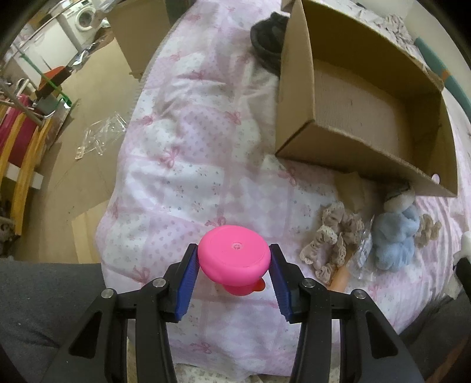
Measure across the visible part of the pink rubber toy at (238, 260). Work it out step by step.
Real size ≈ 4.2 cm
Endpoints: (197, 251), (269, 268)
Apparent size = √((269 − 197)² + (268 − 251)²) = 74 px
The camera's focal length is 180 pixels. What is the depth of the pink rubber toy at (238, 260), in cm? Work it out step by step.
Depth = focal length × real size ÷ apparent size = 180 × 4.2 ÷ 74 = 10.2 cm
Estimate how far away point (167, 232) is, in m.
0.155
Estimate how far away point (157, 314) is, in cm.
5.8
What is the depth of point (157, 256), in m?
0.144
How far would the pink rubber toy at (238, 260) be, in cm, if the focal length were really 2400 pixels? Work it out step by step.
Depth = focal length × real size ÷ apparent size = 2400 × 4.2 ÷ 74 = 136.2 cm
